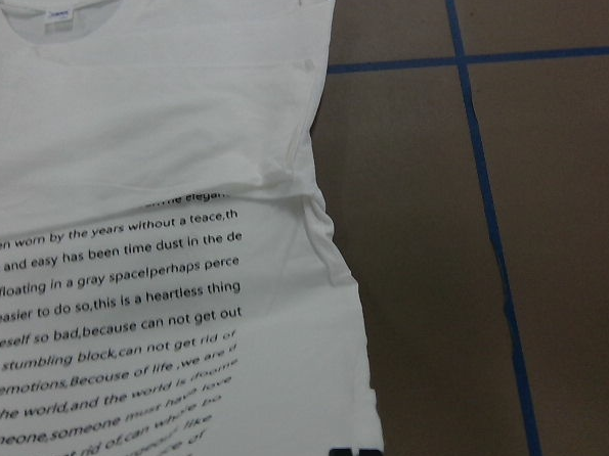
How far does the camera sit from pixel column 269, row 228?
379 millimetres
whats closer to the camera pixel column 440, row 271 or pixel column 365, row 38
pixel column 440, row 271
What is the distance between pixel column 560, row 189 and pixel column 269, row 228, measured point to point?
255 millimetres
